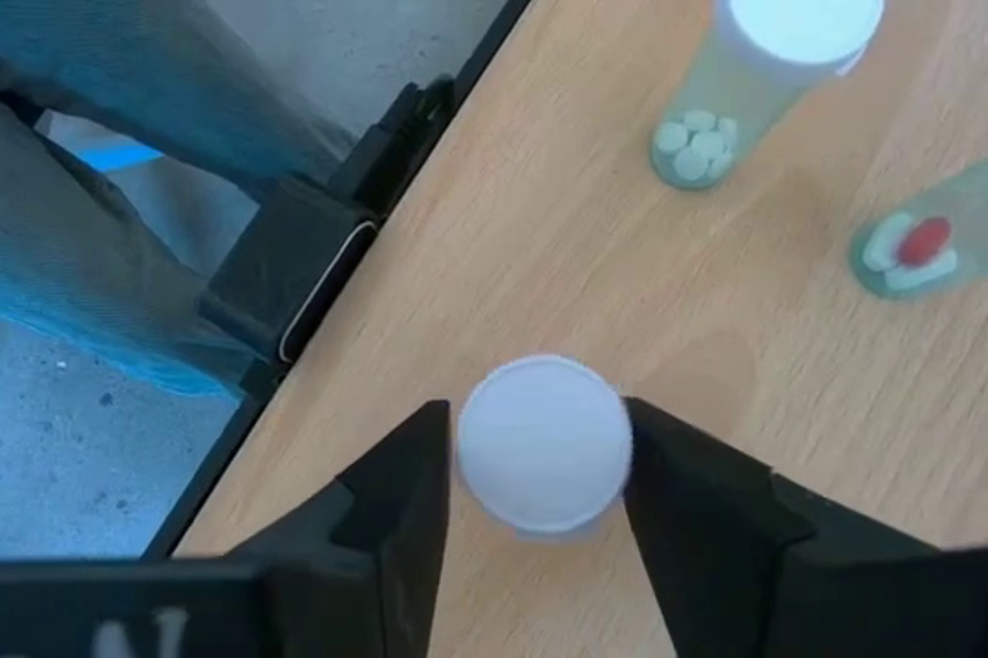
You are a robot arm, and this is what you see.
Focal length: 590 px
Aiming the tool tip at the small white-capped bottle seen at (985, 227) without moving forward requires 3.4 in to the right and 1.3 in up.
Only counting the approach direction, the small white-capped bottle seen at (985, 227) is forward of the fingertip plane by 0.7 in.
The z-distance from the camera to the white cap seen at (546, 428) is 3.3 in.
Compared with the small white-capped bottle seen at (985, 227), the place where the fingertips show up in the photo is lower.
